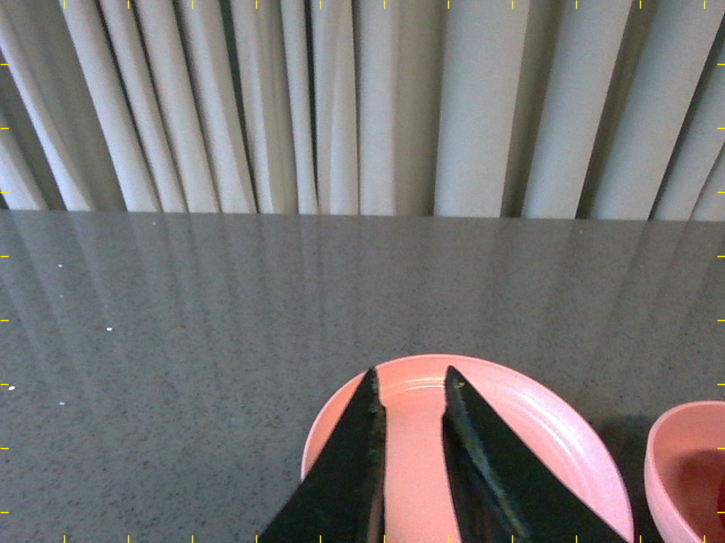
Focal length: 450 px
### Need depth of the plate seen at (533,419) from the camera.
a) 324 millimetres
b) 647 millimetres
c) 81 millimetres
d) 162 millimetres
a) 324 millimetres

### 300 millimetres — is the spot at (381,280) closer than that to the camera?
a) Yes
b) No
b) No

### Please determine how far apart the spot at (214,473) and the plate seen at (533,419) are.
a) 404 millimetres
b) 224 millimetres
b) 224 millimetres

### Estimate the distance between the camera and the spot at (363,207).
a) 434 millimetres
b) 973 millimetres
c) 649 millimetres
c) 649 millimetres

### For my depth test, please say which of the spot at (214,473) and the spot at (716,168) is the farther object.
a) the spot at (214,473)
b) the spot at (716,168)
b) the spot at (716,168)

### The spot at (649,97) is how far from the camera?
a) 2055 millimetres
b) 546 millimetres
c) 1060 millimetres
b) 546 millimetres

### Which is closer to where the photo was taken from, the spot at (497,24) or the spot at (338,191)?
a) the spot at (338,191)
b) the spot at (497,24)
b) the spot at (497,24)

